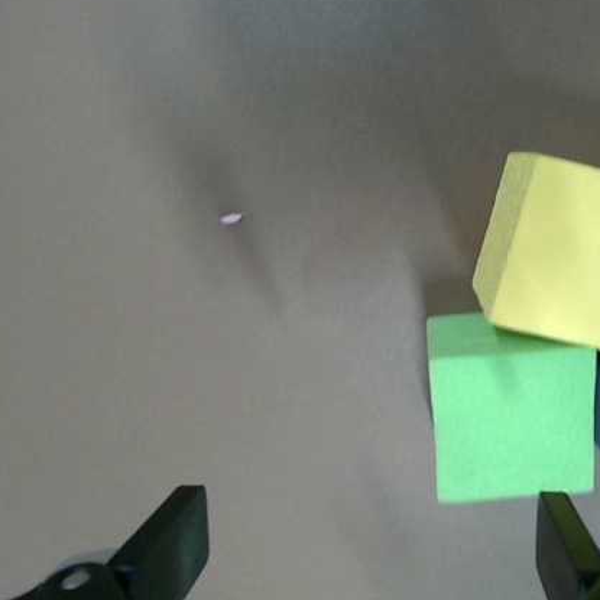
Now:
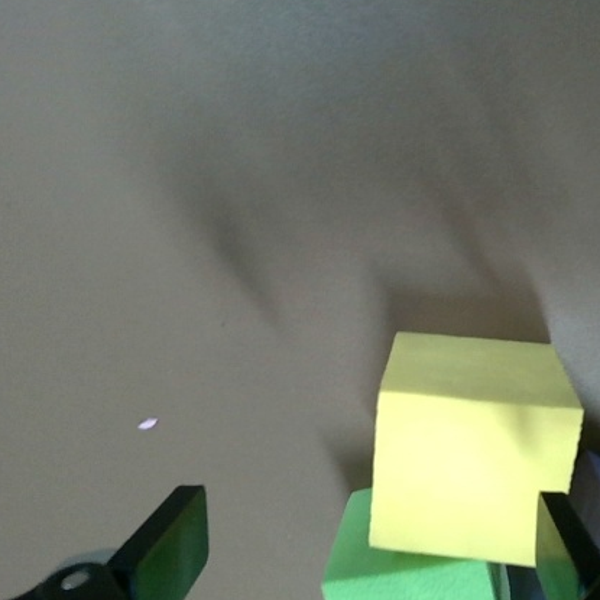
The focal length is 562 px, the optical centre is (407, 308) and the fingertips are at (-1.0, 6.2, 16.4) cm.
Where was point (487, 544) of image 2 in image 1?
out of view
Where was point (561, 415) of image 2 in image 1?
out of view
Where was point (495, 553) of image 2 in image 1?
out of view
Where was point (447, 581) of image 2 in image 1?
[553, 368]
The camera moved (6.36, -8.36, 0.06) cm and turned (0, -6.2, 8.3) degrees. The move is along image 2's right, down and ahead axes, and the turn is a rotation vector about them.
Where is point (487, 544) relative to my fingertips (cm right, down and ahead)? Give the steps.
Same point in image 1: out of view, so can't triangulate
Depth ≈ 18.9 cm
Right of the camera = (x - centre x) × depth / focal length = (487 - 407) × 18.9 / 562 = 2.7 cm
Down from the camera = (y - centre y) × depth / focal length = (544 - 308) × 18.9 / 562 = 7.9 cm
Offset = (right, down, depth) - fingertips = (2.7, 7.9, 18.9) - (-1.0, 6.2, 16.4) = (3.7, 1.7, 2.5) cm
Between the fingers? no
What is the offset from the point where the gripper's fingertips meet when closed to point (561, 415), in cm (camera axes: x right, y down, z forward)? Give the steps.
Same point in image 1: out of view, so can't triangulate
Depth ≈ 17.4 cm
Right of the camera = (x - centre x) × depth / focal length = (561 - 407) × 17.4 / 562 = 4.8 cm
Down from the camera = (y - centre y) × depth / focal length = (415 - 308) × 17.4 / 562 = 3.3 cm
Offset = (right, down, depth) - fingertips = (4.8, 3.3, 17.4) - (-1.0, 6.2, 16.4) = (5.8, -2.9, 1.0) cm
Between the fingers? no
